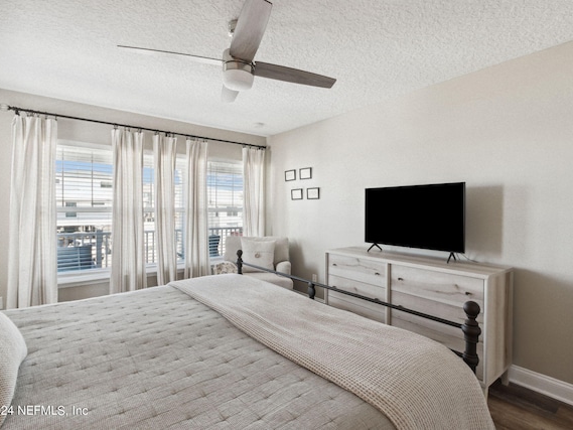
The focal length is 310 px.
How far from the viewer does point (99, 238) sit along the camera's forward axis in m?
3.83

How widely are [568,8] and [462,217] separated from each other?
143cm

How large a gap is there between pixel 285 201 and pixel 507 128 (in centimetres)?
299

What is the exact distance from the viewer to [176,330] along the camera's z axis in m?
1.63

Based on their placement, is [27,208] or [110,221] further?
[110,221]

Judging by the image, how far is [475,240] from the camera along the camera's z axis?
2565 mm

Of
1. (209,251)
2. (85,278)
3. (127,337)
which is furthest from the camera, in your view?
(209,251)

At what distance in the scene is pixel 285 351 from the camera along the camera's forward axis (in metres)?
1.35

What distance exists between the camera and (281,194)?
482 cm

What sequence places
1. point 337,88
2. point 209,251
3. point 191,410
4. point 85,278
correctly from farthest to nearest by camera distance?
point 209,251 → point 85,278 → point 337,88 → point 191,410

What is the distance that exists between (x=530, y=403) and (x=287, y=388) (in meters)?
2.08

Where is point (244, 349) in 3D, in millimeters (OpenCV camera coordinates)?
(-193, 620, 1417)

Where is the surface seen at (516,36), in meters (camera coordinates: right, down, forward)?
(1.56, -1.21, 2.02)

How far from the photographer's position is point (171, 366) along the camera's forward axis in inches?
50.8

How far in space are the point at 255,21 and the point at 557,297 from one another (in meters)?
2.69

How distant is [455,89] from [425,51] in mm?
647

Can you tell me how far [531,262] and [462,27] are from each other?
176 centimetres

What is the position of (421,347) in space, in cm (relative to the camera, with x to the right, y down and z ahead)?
(60, 59, 133)

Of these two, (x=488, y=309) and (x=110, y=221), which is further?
(x=110, y=221)

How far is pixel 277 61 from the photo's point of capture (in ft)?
8.10

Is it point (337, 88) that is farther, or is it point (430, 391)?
point (337, 88)

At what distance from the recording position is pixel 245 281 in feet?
8.22

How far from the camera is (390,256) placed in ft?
9.50
